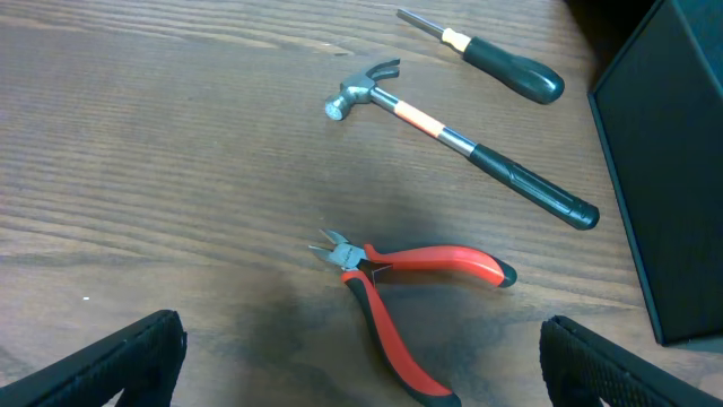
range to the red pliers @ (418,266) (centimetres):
19.4
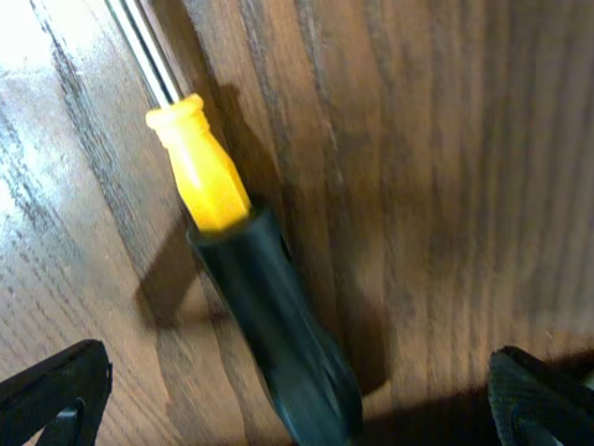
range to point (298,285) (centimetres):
9.1
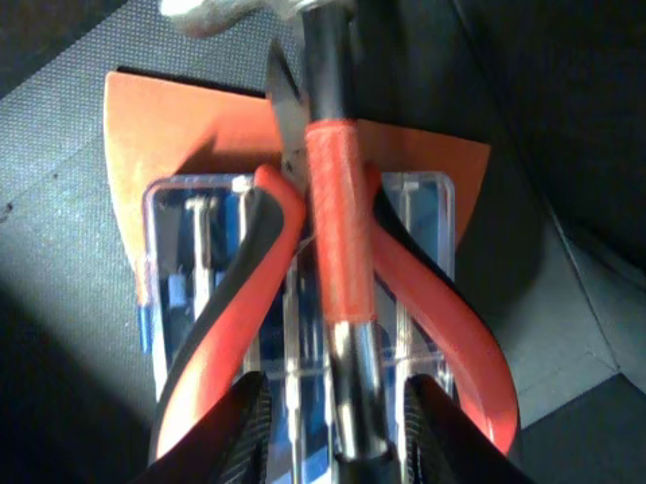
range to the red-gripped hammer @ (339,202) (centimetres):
7.2
